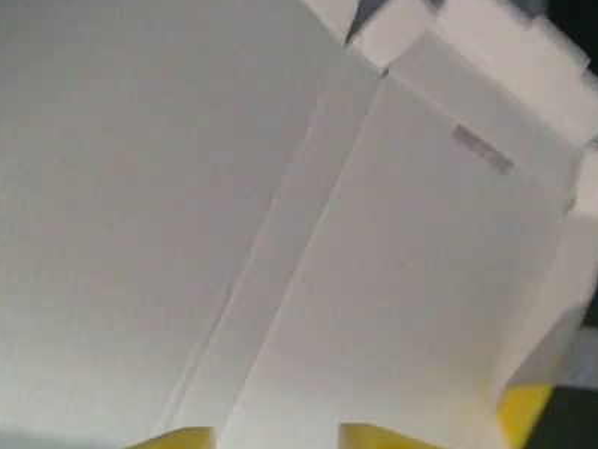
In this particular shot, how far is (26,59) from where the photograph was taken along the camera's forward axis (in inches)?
6.57

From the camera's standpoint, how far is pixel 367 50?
27.1 centimetres

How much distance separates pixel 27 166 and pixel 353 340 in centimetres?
17.5

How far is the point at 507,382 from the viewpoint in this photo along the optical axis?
0.31 meters

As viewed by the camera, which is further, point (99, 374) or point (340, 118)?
point (340, 118)

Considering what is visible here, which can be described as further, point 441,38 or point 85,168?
point 441,38

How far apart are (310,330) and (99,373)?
10.3 cm

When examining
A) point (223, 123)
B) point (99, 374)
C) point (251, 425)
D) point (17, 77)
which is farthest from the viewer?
point (251, 425)

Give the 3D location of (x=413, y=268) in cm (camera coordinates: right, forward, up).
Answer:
(5.9, 30.7, -2.3)

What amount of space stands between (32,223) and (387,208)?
0.565ft

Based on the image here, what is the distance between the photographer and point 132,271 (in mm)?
200

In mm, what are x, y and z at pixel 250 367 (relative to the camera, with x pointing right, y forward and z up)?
(-21, 244, -60)

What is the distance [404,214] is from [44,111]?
0.18 meters

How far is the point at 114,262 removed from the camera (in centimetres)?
19.5

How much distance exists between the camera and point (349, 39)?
265 mm

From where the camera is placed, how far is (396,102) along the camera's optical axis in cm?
28.8

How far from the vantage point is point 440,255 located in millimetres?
315

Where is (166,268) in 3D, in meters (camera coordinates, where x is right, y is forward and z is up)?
(-0.048, 0.210, -0.016)

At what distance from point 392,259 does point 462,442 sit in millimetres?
112

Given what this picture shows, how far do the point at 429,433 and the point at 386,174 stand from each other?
0.465 feet

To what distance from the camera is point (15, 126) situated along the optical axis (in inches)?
6.57

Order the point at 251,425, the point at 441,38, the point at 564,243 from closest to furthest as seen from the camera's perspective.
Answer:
the point at 251,425
the point at 441,38
the point at 564,243

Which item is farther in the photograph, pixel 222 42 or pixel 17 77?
pixel 222 42
